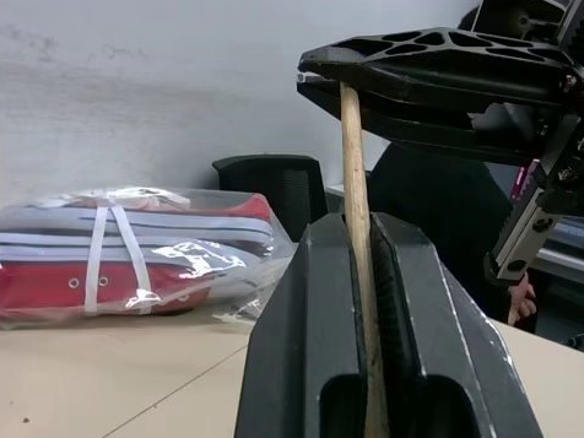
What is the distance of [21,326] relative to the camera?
1.339 ft

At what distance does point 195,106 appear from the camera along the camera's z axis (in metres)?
0.810

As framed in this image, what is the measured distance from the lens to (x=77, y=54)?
24.26 inches

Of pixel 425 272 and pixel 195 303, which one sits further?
pixel 195 303

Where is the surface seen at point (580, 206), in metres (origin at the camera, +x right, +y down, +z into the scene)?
(0.083, -0.003, 0.133)

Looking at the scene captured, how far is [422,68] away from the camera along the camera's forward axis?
0.393 feet

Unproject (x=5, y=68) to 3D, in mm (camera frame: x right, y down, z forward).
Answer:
(-322, -170, 553)

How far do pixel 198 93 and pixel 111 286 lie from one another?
45.6 cm

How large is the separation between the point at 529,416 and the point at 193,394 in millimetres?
352

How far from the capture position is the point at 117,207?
0.473m

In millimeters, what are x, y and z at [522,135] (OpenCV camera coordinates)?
(70, -25, 141)

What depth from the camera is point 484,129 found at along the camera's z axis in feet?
0.453

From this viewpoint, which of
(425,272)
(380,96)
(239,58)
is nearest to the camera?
(425,272)

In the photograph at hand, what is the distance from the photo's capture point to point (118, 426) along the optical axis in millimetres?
329

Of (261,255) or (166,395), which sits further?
(261,255)

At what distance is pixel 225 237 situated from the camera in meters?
0.481

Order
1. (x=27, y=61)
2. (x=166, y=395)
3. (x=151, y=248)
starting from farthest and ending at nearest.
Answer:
(x=27, y=61) → (x=151, y=248) → (x=166, y=395)

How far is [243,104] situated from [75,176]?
0.331 m

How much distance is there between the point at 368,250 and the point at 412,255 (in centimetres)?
1.1

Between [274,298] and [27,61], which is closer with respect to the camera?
[274,298]

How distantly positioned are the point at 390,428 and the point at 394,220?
3.5cm

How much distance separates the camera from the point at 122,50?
0.668m
